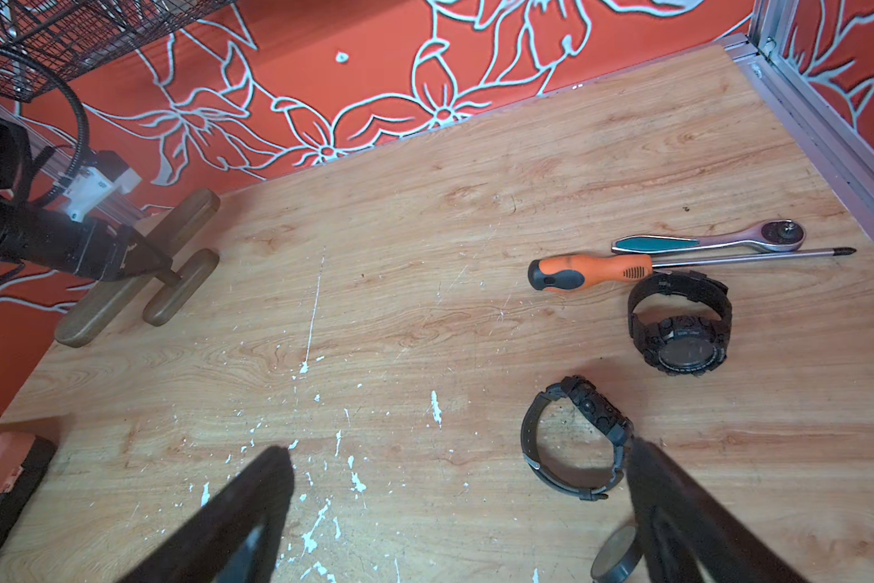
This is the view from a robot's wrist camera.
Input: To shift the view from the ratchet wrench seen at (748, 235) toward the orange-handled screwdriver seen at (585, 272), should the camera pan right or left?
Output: Left.
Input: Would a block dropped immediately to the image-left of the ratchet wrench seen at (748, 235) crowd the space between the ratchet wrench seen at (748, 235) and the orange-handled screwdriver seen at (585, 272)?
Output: Yes.
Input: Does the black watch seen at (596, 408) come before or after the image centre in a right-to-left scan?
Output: Before.
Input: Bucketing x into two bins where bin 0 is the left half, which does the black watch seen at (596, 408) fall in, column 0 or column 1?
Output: Column 1.
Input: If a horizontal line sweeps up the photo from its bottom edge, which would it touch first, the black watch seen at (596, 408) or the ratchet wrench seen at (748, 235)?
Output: The black watch.
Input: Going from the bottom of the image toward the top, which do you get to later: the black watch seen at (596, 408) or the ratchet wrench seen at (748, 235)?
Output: The ratchet wrench.
